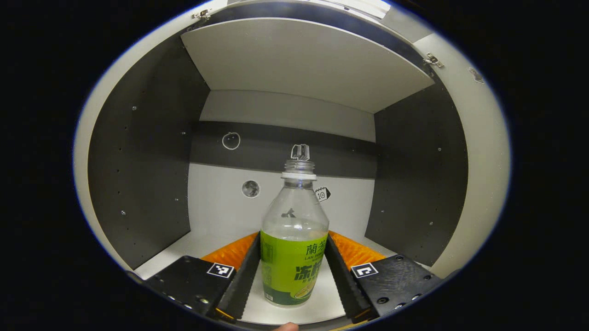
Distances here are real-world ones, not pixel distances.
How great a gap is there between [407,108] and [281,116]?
29.2 cm

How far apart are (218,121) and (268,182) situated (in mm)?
191

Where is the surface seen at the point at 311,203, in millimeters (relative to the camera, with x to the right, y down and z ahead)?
(14, 34, 116)

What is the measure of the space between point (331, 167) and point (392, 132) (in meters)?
0.187

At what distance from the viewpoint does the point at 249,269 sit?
0.264 feet

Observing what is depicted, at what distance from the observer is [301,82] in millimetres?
267

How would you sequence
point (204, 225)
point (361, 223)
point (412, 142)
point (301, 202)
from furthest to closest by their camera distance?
point (361, 223) > point (204, 225) > point (412, 142) > point (301, 202)

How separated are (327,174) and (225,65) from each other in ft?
1.142

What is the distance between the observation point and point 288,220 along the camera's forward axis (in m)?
0.105

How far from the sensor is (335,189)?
0.332m

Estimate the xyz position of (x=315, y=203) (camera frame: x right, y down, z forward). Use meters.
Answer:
(0.018, 0.035, 0.120)

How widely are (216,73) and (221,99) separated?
76 millimetres

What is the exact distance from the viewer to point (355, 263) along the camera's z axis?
76 mm

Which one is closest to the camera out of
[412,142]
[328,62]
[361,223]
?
[328,62]

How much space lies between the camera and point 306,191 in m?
0.120

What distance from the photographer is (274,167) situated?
30.3 centimetres

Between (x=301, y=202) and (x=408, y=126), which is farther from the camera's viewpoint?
(x=408, y=126)

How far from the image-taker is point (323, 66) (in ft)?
0.682

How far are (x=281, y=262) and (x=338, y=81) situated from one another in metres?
0.342

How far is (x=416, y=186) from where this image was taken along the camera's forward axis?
0.696ft

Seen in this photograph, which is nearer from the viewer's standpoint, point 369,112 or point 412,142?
point 412,142

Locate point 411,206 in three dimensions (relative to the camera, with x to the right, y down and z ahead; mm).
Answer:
(235, 89, 215)

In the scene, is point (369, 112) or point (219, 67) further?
point (369, 112)
